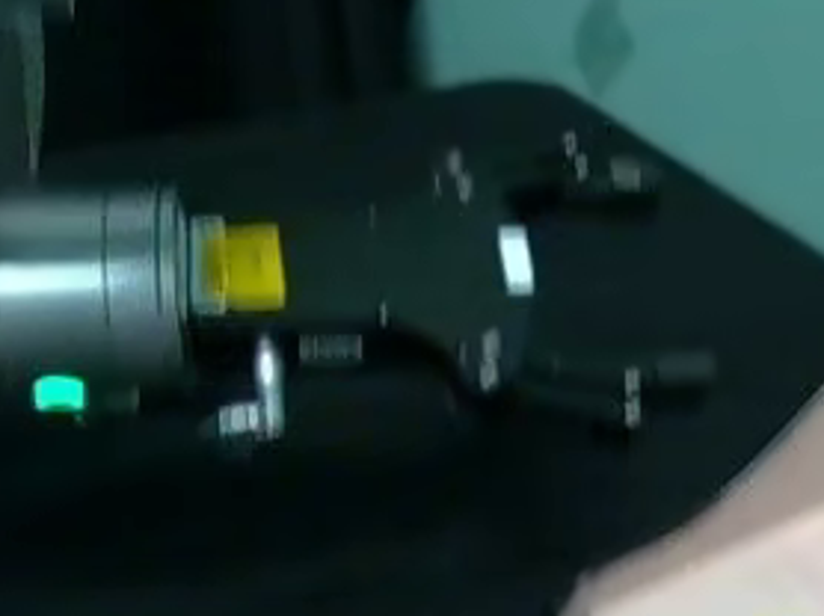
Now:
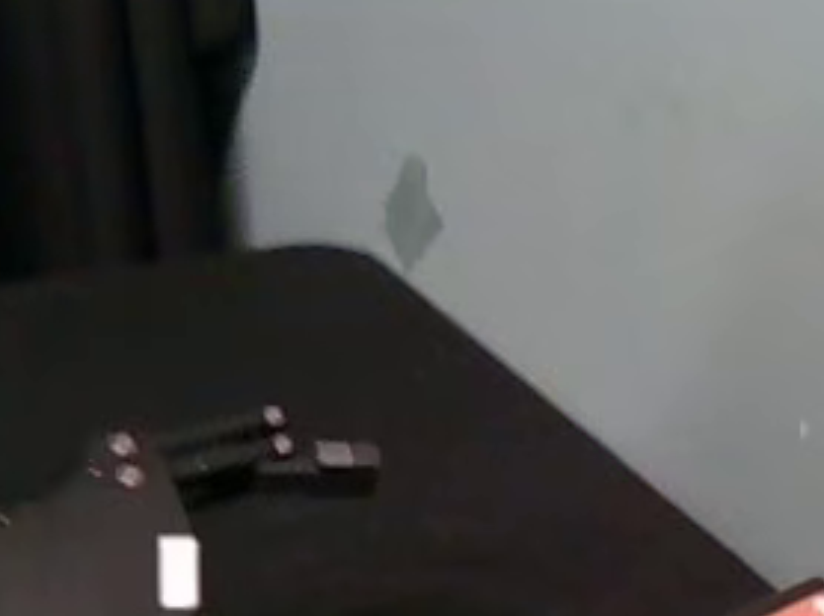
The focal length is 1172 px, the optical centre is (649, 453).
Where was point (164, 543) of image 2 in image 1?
[503, 237]
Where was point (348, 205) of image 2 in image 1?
[532, 41]
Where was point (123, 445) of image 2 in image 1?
[456, 166]
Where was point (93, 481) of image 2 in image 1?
[436, 197]
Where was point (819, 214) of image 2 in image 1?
out of view
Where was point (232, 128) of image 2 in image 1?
out of view
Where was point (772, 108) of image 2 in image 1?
out of view
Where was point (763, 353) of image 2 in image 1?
out of view
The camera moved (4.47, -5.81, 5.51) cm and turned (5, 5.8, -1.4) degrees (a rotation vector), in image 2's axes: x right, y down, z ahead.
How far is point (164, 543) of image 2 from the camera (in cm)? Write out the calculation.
Same point in image 1: (503, 237)
Lens distortion: small
Corrected for the turn = (503, 237) rotated by (-5, -5.8, 1.4) degrees = (387, 334)
Shift in x = 387 - 164 = 223 px
Pixels from centre = 387 - 649 = -262 px
Depth = (focal length * move right - pixels from centre * move ahead) / shift = (1172 * 4.47 - (-262) * 5.51) / 223 = (5238.84 - (-1443.62)) / 223 = 6682.46 / 223 = 30.0 cm
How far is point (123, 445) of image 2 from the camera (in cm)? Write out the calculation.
Same point in image 1: (456, 166)
Lens distortion: small
Corrected for the turn = (456, 166) rotated by (-5, -5.8, 1.4) degrees = (342, 261)
Shift in x = 342 - 123 = 219 px
Pixels from centre = 342 - 649 = -307 px
Depth = (focal length * move right - pixels from centre * move ahead) / shift = (1172 * 4.47 - (-307) * 5.51) / 219 = (5238.84 - (-1691.57)) / 219 = 6930.41 / 219 = 31.6 cm
